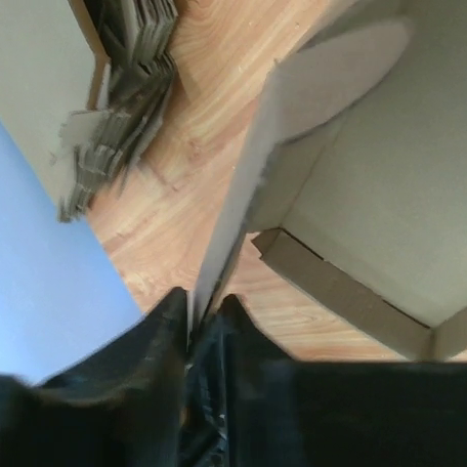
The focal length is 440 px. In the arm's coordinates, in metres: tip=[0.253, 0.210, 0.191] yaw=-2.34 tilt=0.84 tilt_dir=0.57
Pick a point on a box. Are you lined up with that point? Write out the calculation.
Box: pixel (443, 192)
Where the gripper would land if it went straight down: (440, 138)
Error right in the picture ≈ 0.010 m
Error up in the picture ≈ -0.029 m
Picture right, in the arm's axes = (cos(yaw), sin(yaw)) = (cos(-2.34), sin(-2.34)) = (-0.696, -0.718)
Picture up, in the arm's axes = (-sin(yaw), cos(yaw)) = (0.718, -0.696)
Move = error right × picture right + error up × picture up = 0.010 × (-0.696, -0.718) + (-0.029) × (0.718, -0.696) = (-0.028, 0.013) m
Goal = tip + move = (0.253, 0.210) + (-0.028, 0.013) = (0.225, 0.223) m
Distance to move = √((-0.028)² + 0.013²) = 0.031 m
Lined up (within 0.02 m)? 0.031 ≥ 0.02, so no
